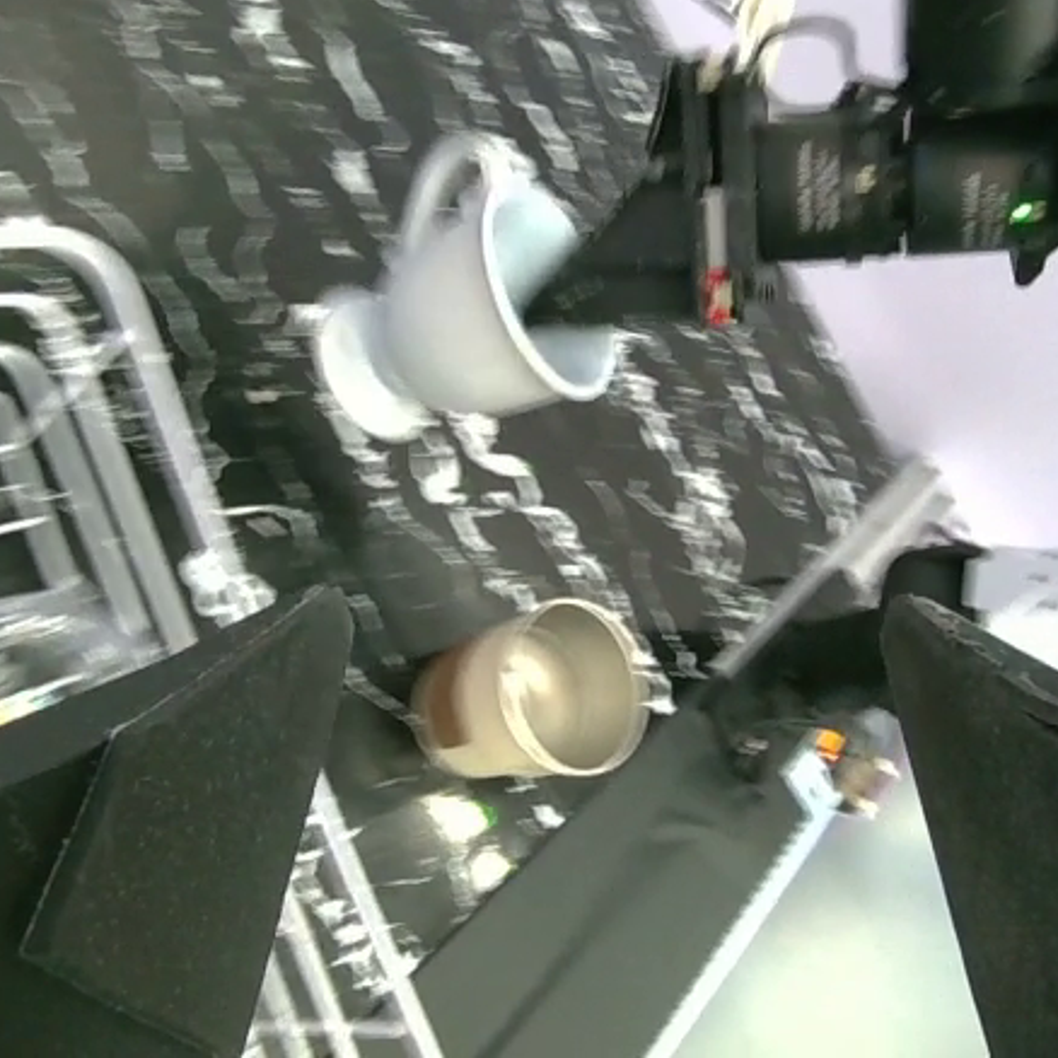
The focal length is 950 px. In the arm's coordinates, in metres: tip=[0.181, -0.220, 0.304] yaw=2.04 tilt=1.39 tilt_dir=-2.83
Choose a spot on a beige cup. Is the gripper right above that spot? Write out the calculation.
Beige cup: at (539, 696)
Spot straight below the gripper: (94, 800)
Gap right in the picture ≈ 0.183 m
Gap up in the picture ≈ 0.065 m
Picture right, in the arm's axes = (cos(yaw), sin(yaw)) = (cos(2.04), sin(2.04)) = (-0.452, 0.892)
Picture up, in the arm's axes = (-sin(yaw), cos(yaw)) = (-0.892, -0.452)
Move = gap right × picture right + gap up × picture up = 0.183 × (-0.452, 0.892) + 0.065 × (-0.892, -0.452) = (-0.141, 0.134) m
Target = tip + move = (0.181, -0.220) + (-0.141, 0.134) = (0.040, -0.086) m
Length of the move = √((-0.141)² + 0.134²) = 0.195 m
Lined up (within 0.02 m)? 0.195 ≥ 0.02, so no
